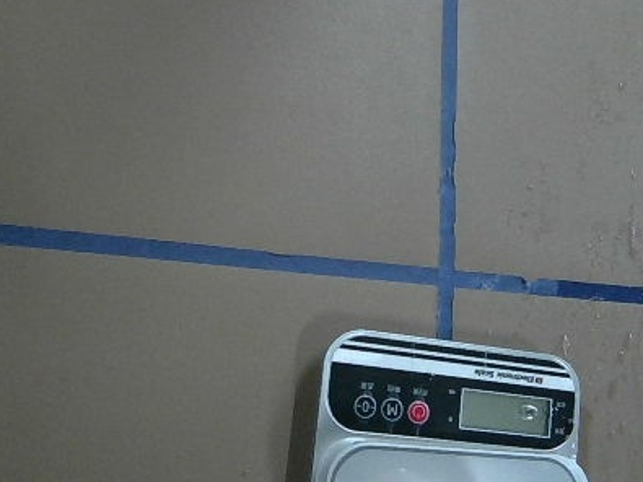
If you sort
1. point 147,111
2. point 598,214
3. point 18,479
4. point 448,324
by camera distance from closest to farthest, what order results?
point 18,479
point 147,111
point 448,324
point 598,214

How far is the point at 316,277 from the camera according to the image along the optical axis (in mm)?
405

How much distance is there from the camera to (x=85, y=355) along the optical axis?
36.7 cm

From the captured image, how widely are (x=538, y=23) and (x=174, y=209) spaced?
0.824ft

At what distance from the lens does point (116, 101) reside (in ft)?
1.285

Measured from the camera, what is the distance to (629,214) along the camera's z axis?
0.466 m

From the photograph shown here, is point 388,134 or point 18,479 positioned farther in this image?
point 388,134

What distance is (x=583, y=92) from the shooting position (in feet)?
1.547

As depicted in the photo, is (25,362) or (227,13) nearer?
(25,362)

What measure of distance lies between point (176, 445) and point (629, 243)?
0.293 m

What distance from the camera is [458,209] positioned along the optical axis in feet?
1.427

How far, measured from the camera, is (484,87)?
45.3 cm

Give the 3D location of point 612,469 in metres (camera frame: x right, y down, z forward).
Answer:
(0.171, 0.134, 0.435)

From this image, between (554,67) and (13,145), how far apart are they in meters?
0.313

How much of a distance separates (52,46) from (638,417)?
38.7 centimetres

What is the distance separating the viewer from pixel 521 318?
43.5cm

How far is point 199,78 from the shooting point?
0.406 metres

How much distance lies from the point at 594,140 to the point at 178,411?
29.6 centimetres

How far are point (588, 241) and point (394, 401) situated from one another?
0.535 feet

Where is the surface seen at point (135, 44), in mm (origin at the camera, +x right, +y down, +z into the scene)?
(-96, -101, 400)

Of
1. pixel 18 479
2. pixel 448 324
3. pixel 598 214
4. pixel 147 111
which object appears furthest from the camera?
pixel 598 214

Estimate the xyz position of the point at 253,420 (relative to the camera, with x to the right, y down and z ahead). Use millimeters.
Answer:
(-35, 92, 383)

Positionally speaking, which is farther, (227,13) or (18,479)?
(227,13)
